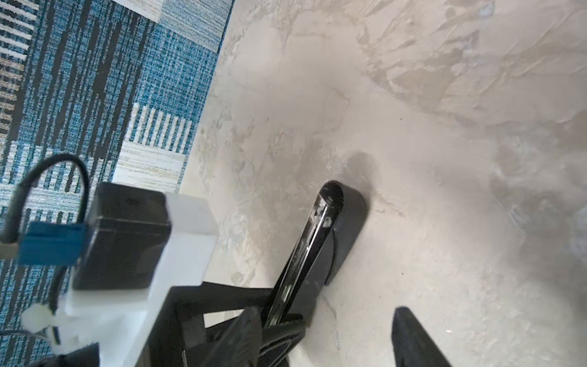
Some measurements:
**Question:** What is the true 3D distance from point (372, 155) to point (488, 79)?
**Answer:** Approximately 7.8 centimetres.

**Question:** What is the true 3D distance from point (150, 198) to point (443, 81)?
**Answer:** Approximately 15.9 centimetres.

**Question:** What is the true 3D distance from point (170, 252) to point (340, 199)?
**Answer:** Approximately 9.4 centimetres.

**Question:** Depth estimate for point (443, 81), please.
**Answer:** Approximately 14.8 centimetres.

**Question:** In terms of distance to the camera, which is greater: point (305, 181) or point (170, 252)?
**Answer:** Point (305, 181).

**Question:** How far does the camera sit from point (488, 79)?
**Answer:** Approximately 12.8 centimetres.

